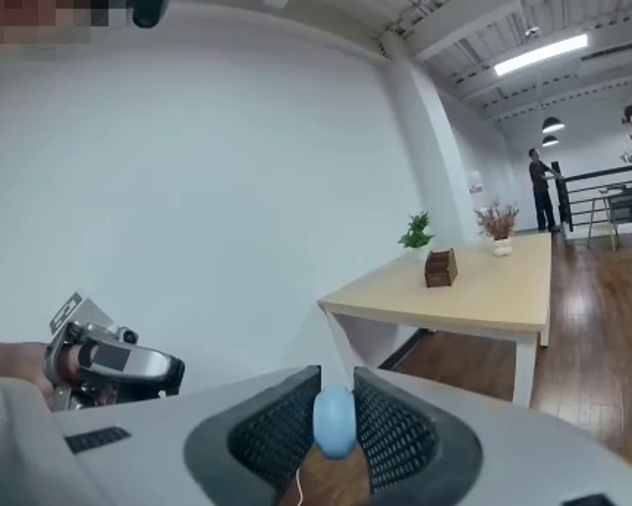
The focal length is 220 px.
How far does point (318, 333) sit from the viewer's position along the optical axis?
112.5 cm

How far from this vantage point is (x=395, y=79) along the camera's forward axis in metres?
1.619

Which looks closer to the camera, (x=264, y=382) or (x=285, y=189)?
(x=264, y=382)

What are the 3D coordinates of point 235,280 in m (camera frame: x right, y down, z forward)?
(-0.349, 0.119, 0.940)

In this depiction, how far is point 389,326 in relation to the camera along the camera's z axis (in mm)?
1399

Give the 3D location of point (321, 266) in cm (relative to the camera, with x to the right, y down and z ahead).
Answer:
(3.0, 6.9, 115.6)

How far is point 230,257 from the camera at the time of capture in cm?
93.6

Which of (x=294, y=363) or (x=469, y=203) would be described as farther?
(x=469, y=203)

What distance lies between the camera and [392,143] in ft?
5.064

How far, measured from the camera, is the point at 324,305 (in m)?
1.087

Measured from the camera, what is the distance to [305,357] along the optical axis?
1078 millimetres

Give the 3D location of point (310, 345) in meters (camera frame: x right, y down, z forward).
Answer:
(-0.037, 0.476, 1.096)

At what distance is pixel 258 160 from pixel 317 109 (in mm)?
539

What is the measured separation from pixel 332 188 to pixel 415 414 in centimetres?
123.5

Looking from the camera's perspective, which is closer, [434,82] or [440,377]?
[440,377]

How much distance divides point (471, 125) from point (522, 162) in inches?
65.75

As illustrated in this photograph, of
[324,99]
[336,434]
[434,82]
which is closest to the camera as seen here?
[336,434]

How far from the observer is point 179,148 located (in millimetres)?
848

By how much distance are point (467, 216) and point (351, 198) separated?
1145 millimetres

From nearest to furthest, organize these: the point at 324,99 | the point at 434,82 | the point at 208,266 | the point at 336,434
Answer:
the point at 336,434
the point at 208,266
the point at 324,99
the point at 434,82

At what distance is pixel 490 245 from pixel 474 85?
9.354 feet

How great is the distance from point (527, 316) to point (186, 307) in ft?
3.729

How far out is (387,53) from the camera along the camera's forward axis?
1.579 meters
